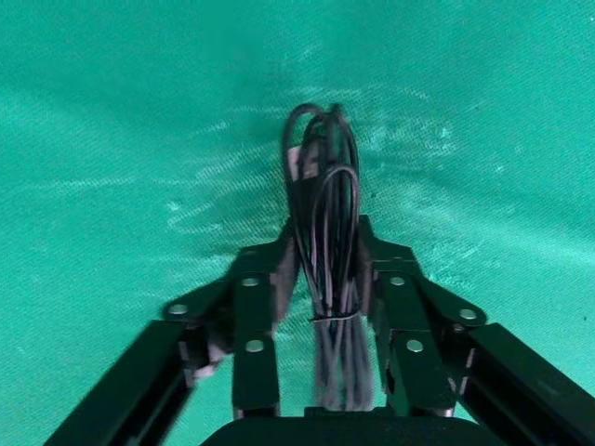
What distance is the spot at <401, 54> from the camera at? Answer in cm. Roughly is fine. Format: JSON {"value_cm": 16}
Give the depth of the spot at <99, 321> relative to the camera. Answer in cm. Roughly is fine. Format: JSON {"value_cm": 17}
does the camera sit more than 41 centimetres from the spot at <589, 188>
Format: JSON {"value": false}
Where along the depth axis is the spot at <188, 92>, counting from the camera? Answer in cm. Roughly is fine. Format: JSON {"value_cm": 16}
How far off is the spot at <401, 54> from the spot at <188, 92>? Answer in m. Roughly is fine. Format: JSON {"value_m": 0.09}
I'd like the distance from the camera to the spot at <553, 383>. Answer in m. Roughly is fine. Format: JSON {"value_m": 0.08}
